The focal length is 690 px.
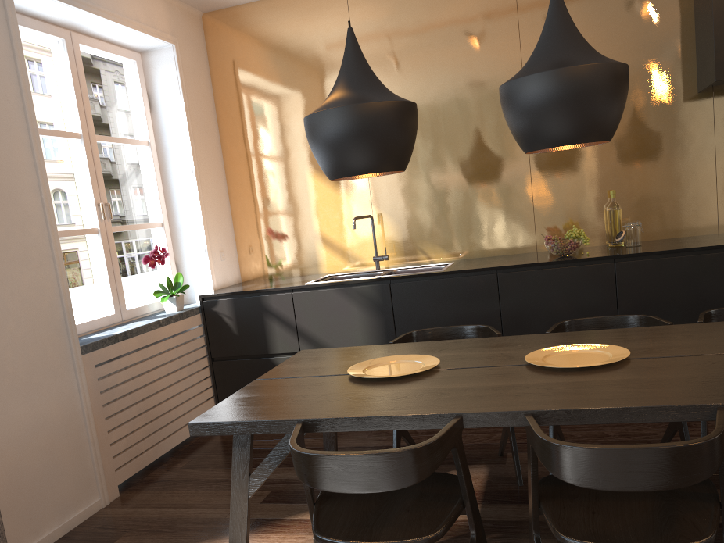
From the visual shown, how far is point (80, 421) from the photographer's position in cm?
328

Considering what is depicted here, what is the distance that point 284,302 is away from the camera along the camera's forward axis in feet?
14.2

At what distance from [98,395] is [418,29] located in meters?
3.01

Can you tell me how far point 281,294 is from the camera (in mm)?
4316

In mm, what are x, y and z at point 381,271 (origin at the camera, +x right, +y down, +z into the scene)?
(133, 2, 4639)

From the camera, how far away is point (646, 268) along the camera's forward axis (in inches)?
147

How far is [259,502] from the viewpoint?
3180 millimetres

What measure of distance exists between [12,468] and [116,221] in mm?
48279

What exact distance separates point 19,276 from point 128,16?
6.06 ft

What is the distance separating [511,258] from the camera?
4.30 metres

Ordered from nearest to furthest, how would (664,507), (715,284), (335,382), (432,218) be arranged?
1. (664,507)
2. (335,382)
3. (715,284)
4. (432,218)

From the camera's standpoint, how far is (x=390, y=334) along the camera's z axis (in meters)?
4.16

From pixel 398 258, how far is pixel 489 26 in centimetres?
158

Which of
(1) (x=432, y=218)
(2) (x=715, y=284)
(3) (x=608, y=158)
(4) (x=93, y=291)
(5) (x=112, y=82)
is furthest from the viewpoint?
(5) (x=112, y=82)

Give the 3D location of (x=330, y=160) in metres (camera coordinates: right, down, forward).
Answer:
(-0.11, -0.38, 2.44)

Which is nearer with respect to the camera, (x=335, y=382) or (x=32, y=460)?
(x=335, y=382)

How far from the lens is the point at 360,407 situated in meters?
2.16

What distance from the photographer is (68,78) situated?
14120 mm

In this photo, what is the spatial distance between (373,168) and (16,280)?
67.0 inches

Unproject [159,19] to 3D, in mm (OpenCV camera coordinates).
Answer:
(-1265, -1567, 4431)

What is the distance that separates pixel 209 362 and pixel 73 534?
160cm

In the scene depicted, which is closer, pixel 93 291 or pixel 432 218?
pixel 432 218
